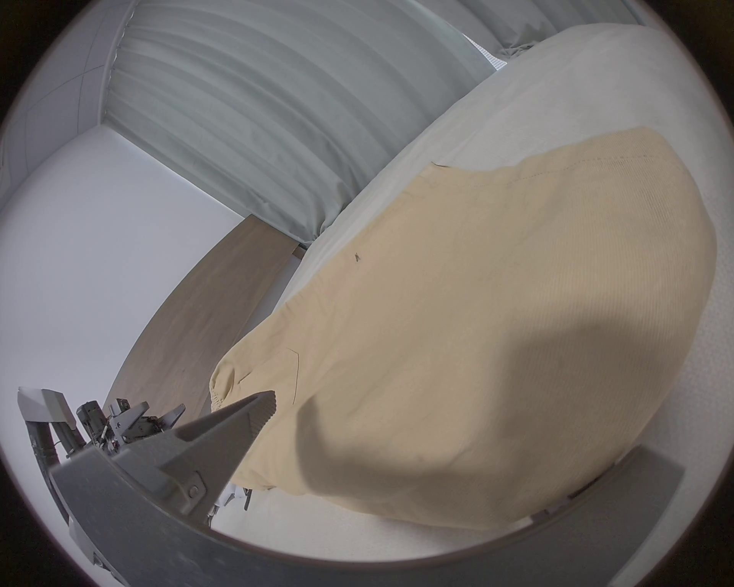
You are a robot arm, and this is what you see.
Q: Estimate the camera's range to the point at 461,166.
A: 18.7 cm
Q: In this image, which is closer: the point at 395,172 or the point at 294,269?
A: The point at 395,172
Q: I need the actual distance from the point at 395,172 to the point at 284,258, not the on-screen one.
A: 90.2 cm
Q: Could you estimate how far the point at 293,243 is from the camera?
A: 125.6 cm
Q: Let me know the depth of the point at 284,258.
A: 116.5 cm
Q: Which one is deeper in the image, the point at 226,149 or the point at 246,351?
A: The point at 226,149
Q: What's the distance between the point at 461,166 and the point at 294,269?
A: 115.3 cm
